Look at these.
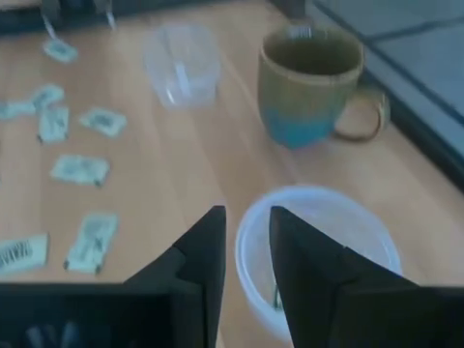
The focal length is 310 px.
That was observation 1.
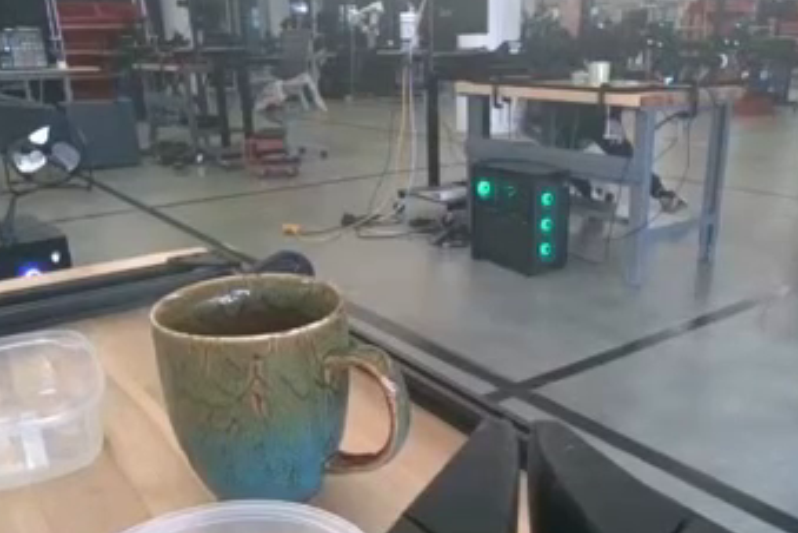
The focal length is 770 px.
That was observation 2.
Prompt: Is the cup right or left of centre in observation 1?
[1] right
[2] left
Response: 1

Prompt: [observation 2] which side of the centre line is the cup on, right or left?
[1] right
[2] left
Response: 2

